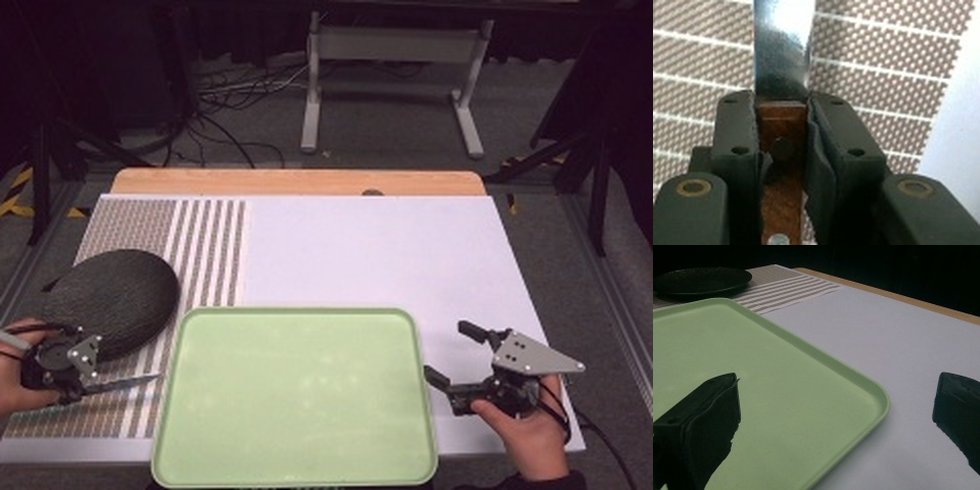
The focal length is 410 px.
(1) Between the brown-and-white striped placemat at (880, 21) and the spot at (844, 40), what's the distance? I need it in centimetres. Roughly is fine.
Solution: 1
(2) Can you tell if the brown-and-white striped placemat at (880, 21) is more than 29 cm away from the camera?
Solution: Nope.
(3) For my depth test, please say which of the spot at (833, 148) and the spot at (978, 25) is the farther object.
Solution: spot at (978, 25)
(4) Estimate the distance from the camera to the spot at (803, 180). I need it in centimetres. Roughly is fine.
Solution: 10
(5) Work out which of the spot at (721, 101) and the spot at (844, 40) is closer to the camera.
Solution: spot at (721, 101)
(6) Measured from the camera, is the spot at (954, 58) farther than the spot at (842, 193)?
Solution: Yep.
